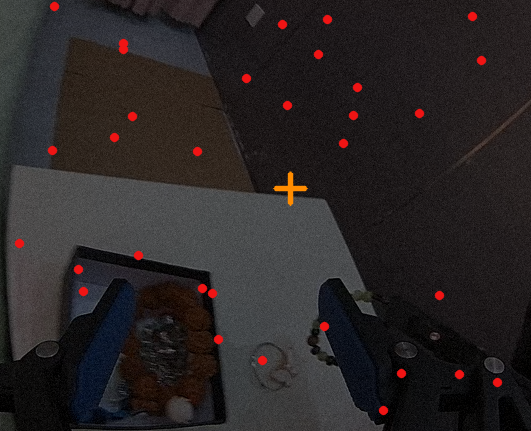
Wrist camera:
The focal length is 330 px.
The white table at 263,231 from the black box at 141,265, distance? Approximately 7.9 inches
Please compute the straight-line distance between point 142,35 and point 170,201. Approximately 51.9 inches
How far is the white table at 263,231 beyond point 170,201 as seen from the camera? Approximately 2.6 inches
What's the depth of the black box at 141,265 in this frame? Approximately 8.5 inches
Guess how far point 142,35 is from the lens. Approximately 50.0 inches
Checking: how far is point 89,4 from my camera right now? Approximately 45.0 inches
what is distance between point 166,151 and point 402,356 Approximately 39.9 inches
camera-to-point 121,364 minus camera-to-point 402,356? Approximately 4.6 inches
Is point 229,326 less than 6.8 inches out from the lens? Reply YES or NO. NO
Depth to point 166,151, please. Approximately 39.2 inches
